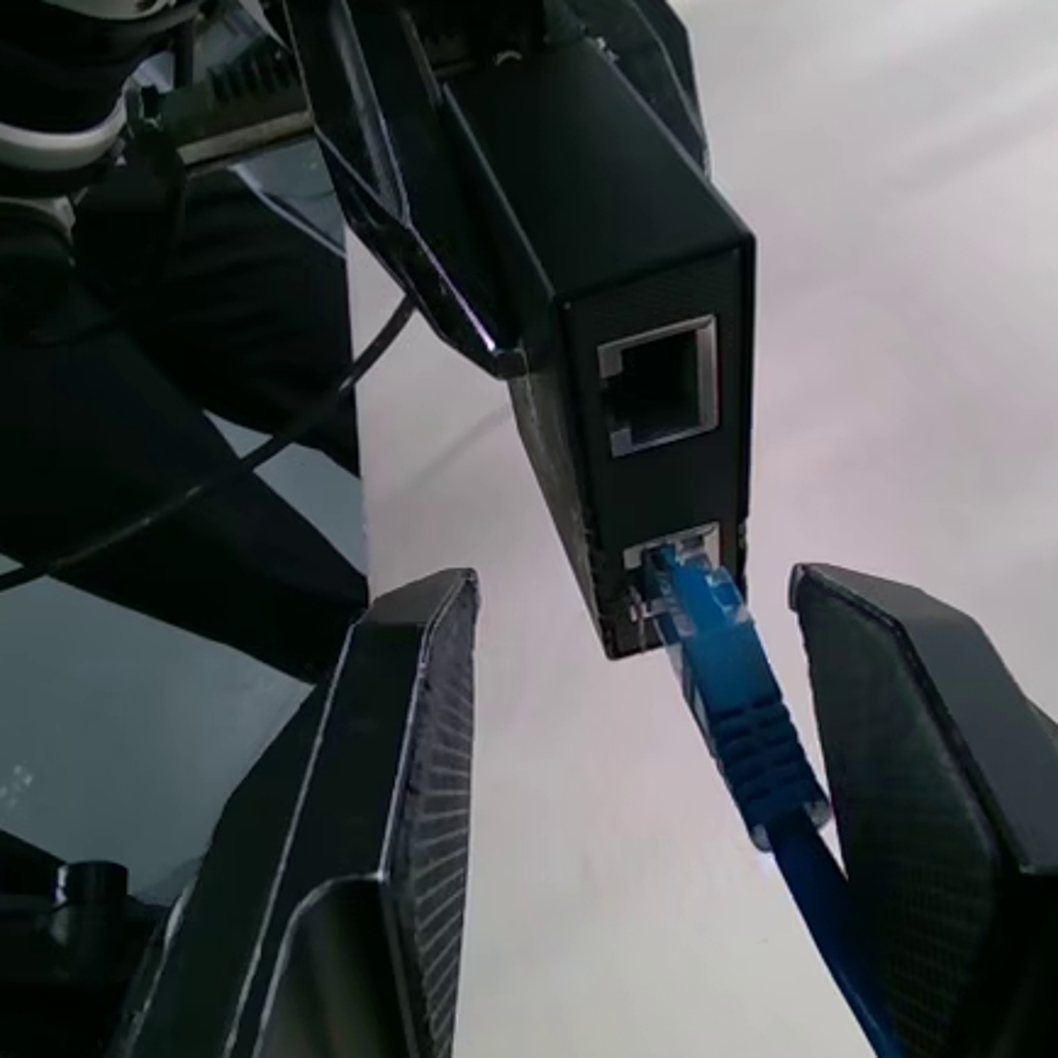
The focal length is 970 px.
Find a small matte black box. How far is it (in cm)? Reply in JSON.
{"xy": [610, 362], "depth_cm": 8.2}
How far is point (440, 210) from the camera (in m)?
0.09
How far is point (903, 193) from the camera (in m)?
0.26
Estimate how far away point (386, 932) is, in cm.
6.0
